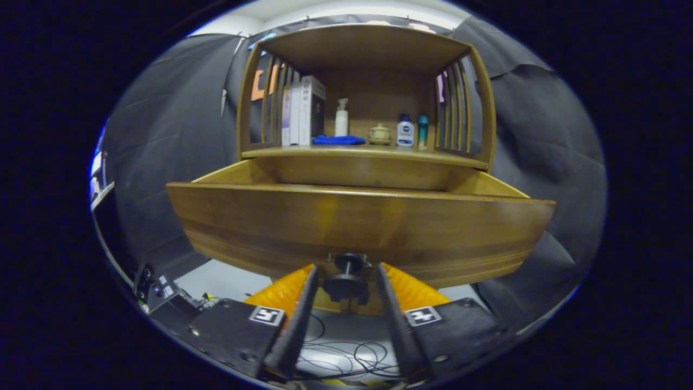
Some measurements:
(1) What's the length of the vector from pixel x=319, y=257 to the white-and-blue bottle at x=404, y=131? Tell me briefly.
Solution: Best guess: 22.1 inches.
(2) which one is more distant the countertop stand boxed books at x=303, y=110 or the white-and-blue bottle at x=404, y=131
Tell me briefly.
Solution: The white-and-blue bottle is farther.
(3) Who's farther from the camera here, the folded blue cloth at x=338, y=140 or the dark round knob at x=347, y=285? Tell me briefly.
Solution: The folded blue cloth, it's more distant.
(4) Depth estimate for the white pump bottle at x=342, y=118, please. Tell me briefly.
Solution: It's about 21.6 inches away.
(5) What's the camera depth reading for pixel x=255, y=207? Tell me briefly.
Solution: Estimated at 5.4 inches.
(6) Does the gap between the lens and the small lidded pot at x=379, y=134 exceed 40 inches?
Solution: no
